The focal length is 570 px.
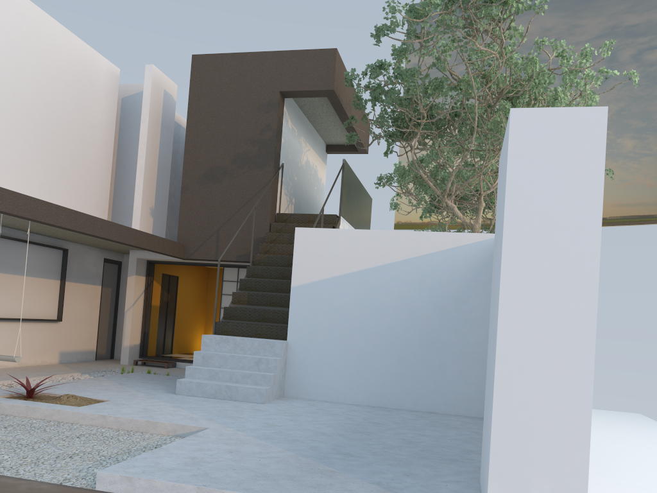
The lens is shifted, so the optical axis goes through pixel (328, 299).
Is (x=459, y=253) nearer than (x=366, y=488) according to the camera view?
No

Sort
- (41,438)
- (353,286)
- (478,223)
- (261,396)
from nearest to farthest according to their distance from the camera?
(41,438)
(261,396)
(353,286)
(478,223)

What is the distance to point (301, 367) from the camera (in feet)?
24.3

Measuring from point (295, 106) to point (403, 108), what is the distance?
3.10 metres

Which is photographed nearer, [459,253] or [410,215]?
[459,253]

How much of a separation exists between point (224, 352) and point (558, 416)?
5244 mm

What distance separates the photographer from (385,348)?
7.17m

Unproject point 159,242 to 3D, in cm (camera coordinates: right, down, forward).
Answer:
(-281, -95, 941)

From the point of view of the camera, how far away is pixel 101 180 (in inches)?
430

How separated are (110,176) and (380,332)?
22.9ft

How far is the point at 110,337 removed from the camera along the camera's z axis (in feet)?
38.0

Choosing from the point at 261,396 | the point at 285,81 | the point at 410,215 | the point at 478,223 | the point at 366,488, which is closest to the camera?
the point at 366,488

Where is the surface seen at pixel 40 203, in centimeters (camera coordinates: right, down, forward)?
(-343, -116, 676)

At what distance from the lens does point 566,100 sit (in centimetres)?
740

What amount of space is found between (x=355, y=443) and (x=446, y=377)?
245 cm

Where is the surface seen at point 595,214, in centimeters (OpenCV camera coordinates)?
(138, -44, 293)

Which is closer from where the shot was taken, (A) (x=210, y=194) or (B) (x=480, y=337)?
(B) (x=480, y=337)

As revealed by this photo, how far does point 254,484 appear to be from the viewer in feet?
11.4

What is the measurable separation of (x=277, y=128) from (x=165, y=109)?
2.94m

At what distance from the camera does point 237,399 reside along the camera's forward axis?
679 cm

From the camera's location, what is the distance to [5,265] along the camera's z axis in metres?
8.76

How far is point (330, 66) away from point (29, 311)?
652 centimetres

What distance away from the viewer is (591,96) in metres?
7.34
